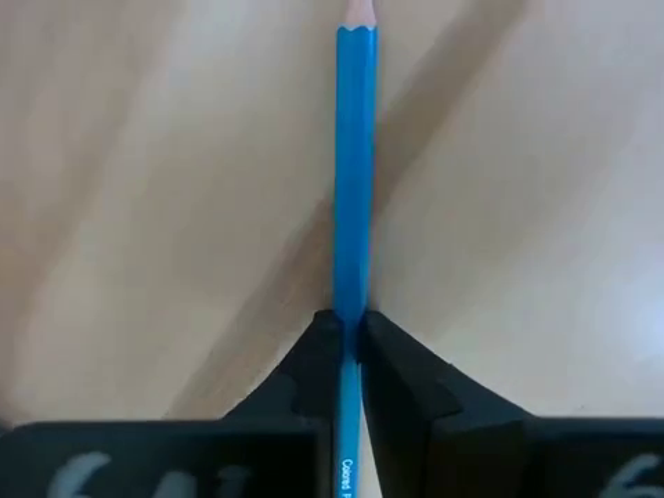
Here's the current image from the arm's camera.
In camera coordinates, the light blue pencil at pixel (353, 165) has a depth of 0.091 meters.
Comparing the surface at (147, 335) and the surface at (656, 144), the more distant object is the surface at (147, 335).
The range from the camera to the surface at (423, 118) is 0.090 meters.
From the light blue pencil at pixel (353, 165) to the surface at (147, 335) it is 0.069 meters.
